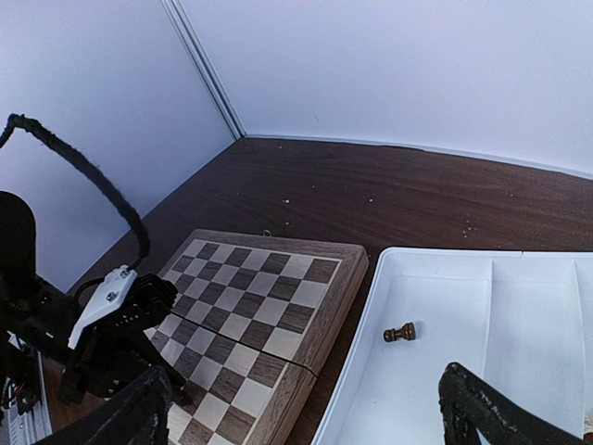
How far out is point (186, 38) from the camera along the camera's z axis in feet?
2.25

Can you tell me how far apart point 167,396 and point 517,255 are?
27.4 cm

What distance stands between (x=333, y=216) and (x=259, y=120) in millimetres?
452

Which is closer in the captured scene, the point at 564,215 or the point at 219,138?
the point at 564,215

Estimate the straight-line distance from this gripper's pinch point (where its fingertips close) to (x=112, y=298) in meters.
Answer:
0.14

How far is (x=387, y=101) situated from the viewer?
19.12 inches

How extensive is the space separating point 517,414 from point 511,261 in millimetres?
224

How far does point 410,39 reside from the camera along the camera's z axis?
381mm

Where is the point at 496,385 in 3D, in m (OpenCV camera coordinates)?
(0.153, 0.130, 0.190)

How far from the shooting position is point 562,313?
0.658 ft

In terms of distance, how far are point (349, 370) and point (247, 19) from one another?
635 millimetres

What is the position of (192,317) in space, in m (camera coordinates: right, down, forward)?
(-0.126, 0.114, 0.341)

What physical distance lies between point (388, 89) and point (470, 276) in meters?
0.33

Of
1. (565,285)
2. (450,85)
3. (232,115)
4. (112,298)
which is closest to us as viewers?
(112,298)

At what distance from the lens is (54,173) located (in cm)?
53.8

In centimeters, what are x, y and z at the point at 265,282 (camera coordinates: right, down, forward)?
(-3.9, 6.9, 34.4)

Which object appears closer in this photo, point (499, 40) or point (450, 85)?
point (499, 40)

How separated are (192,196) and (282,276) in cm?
39.4

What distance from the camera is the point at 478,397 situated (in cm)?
6.8

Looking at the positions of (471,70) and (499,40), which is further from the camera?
(471,70)

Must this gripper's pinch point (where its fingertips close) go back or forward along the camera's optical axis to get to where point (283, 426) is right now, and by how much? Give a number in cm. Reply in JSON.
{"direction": "forward", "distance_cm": 12.6}

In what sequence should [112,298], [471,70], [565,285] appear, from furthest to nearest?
1. [471,70]
2. [565,285]
3. [112,298]

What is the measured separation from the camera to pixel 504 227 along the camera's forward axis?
0.988ft

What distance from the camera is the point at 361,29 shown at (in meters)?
0.42

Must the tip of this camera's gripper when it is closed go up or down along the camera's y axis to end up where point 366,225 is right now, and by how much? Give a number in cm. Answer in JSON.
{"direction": "up", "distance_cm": 4.7}

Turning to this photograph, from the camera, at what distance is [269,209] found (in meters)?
0.50

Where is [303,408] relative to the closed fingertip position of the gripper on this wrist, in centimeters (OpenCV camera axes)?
(0.1, 11.1, 15.1)
